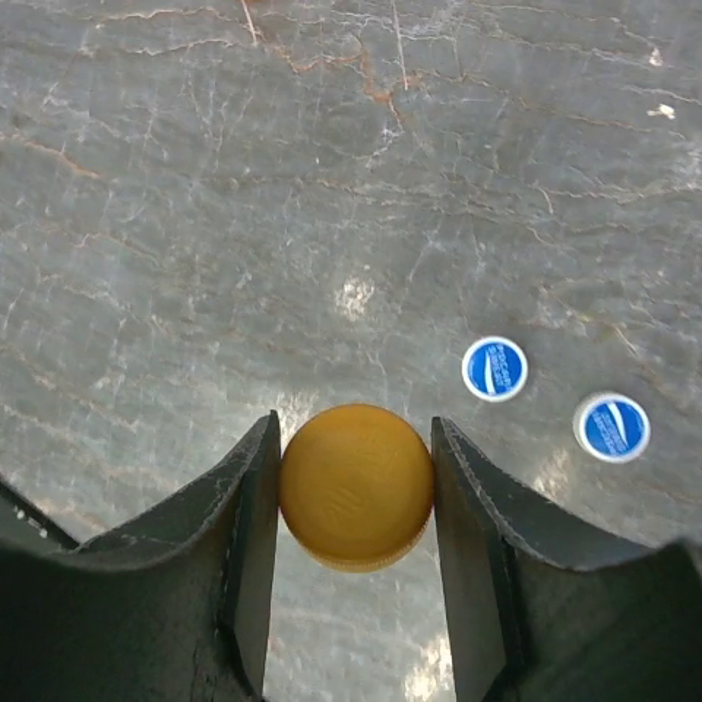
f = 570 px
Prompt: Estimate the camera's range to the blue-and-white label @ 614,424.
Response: Roughly 0.247m from the viewpoint.

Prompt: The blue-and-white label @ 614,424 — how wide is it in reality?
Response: About 0.026m across.

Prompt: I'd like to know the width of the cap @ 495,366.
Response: Roughly 0.029m.

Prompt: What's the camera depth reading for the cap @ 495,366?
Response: About 0.259m from the camera.

